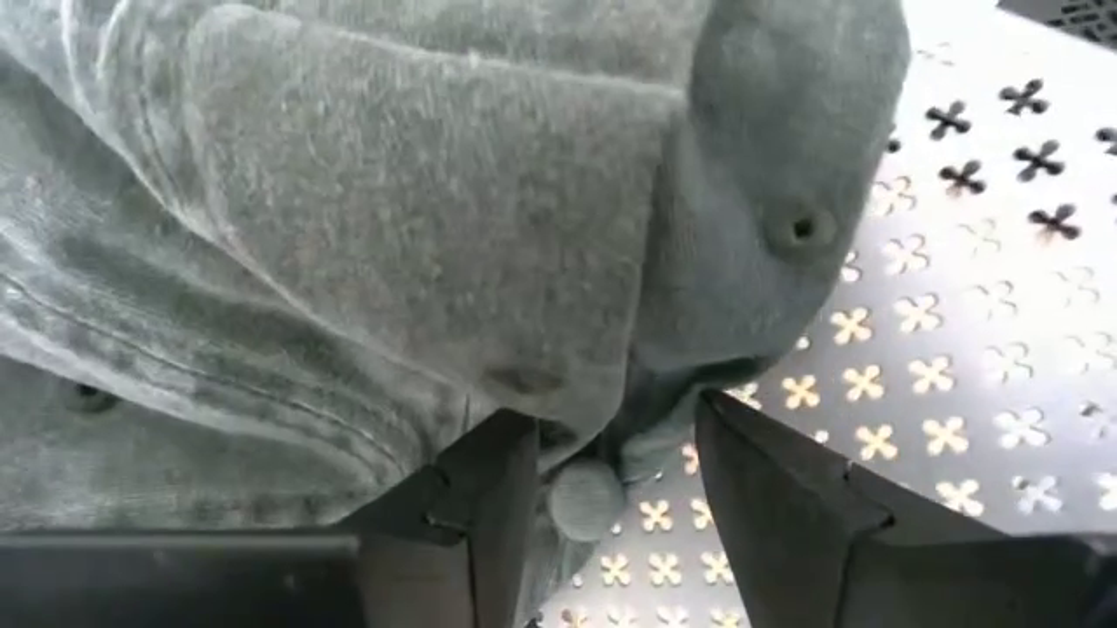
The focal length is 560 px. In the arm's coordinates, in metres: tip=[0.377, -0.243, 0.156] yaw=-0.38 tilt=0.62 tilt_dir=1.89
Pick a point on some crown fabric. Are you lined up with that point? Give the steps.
Crown fabric: pixel (655, 377)
Spot straight below the gripper: (614, 414)
Offset right in the picture ≈ 0.011 m
Offset up in the picture ≈ 0.007 m
Picture right, in the arm's axes = (cos(yaw), sin(yaw)) = (cos(-0.38), sin(-0.38)) = (0.929, -0.371)
Picture up, in the arm's axes = (-sin(yaw), cos(yaw)) = (0.371, 0.929)
Move = offset right · picture right + offset up · picture up = 0.011 · (0.929, -0.371) + 0.007 · (0.371, 0.929) = (0.013, 0.002) m
Goal = tip + move = (0.377, -0.243) + (0.013, 0.002) = (0.390, -0.241) m
Length of the move = √(0.013² + 0.002²) = 0.013 m
Lined up (within 0.02 m)? 0.013 < 0.02, so yes
